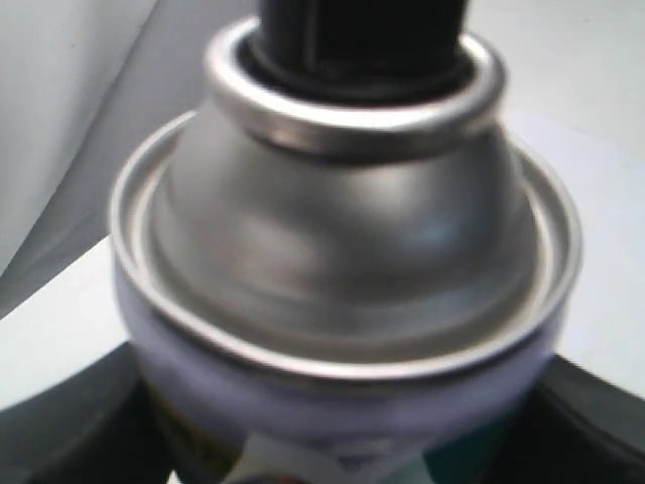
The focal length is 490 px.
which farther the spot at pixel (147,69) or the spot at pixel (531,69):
the spot at pixel (147,69)
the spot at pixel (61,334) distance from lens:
51.4 cm
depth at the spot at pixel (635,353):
32.2 cm
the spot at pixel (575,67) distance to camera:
46.4 cm
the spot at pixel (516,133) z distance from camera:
44.4 cm
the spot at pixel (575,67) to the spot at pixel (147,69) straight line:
58.8 cm
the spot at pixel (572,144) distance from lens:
41.7 cm
